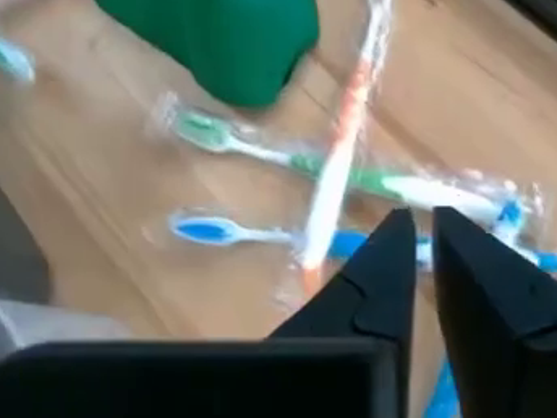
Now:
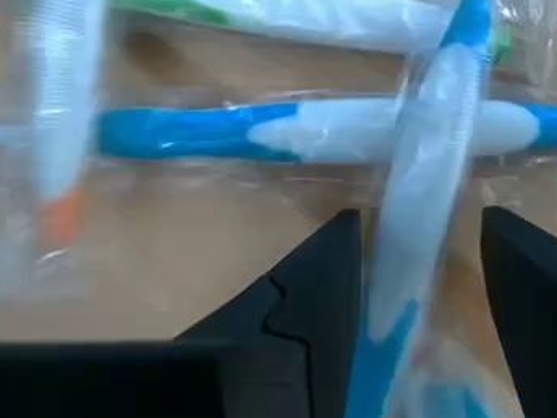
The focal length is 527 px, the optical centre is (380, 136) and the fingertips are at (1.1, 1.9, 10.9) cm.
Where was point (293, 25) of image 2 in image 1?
[432, 203]
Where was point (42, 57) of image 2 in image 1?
[314, 203]
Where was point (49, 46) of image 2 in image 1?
[319, 198]
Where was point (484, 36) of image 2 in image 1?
[518, 219]
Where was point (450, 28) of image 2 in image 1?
[502, 212]
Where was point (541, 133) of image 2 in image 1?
[540, 263]
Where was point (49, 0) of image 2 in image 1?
[323, 178]
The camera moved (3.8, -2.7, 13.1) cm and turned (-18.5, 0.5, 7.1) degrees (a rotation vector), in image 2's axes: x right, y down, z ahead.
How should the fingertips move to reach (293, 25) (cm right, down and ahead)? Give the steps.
Match in image 1: (432, 203)
Lens distortion: small
Corrected for the turn = (432, 203) rotated by (18.5, -0.5, -7.1) degrees = (425, 25)
Shift in x = 425 - 293 = 132 px
Pixels from centre = 425 - 380 = 45 px
Depth = (focal length * move right - pixels from centre * move ahead) / shift = (527 * 3.8 - 45 * 13.1) / 132 = (2002.6 - 589.5) / 132 = 1413.1 / 132 = 10.7 cm
Right of the camera = (x - centre x) * depth / focal length = (293 - 380) * 10.7 / 527 = -1.8 cm
Down from the camera = (y - centre y) * depth / focal length = (25 - 136) * 10.7 / 527 = -2.3 cm
From the fingertips = (right, down, depth) - fingertips = (-1.8, -2.3, 10.7) - (1.1, 1.9, 10.9) = (-2.9, -4.2, -0.2) cm
Is that point where the fingertips would close? no
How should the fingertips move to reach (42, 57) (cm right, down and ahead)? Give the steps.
Match in image 1: (314, 203)
Lens distortion: small
Corrected for the turn = (314, 203) rotated by (18.5, -0.5, -7.1) degrees = (307, 40)
Shift in x = 307 - 42 = 265 px
Pixels from centre = 307 - 380 = -73 px
Depth = (focal length * move right - pixels from centre * move ahead) / shift = (527 * 3.8 - (-73) * 13.1) / 265 = (2002.6 - (-956.3)) / 265 = 2958.9 / 265 = 11.2 cm
Right of the camera = (x - centre x) * depth / focal length = (42 - 380) * 11.2 / 527 = -7.2 cm
Down from the camera = (y - centre y) * depth / focal length = (57 - 136) * 11.2 / 527 = -1.7 cm
From the fingertips = (right, down, depth) - fingertips = (-7.2, -1.7, 11.2) - (1.1, 1.9, 10.9) = (-8.3, -3.6, 0.3) cm
Is that point where the fingertips would close? no
